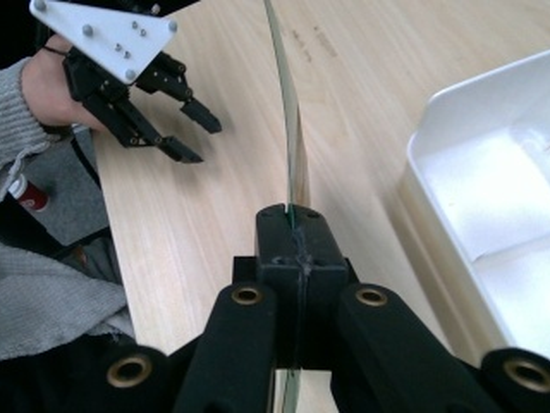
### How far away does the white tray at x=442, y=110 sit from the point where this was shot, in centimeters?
about 29.3 cm

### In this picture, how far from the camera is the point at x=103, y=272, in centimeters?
about 46.0 cm

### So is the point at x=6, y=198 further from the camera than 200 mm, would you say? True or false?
true

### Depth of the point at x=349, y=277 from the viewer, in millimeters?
about 86 mm

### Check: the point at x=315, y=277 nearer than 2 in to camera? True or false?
false

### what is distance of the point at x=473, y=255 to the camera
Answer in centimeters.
about 32.0 cm

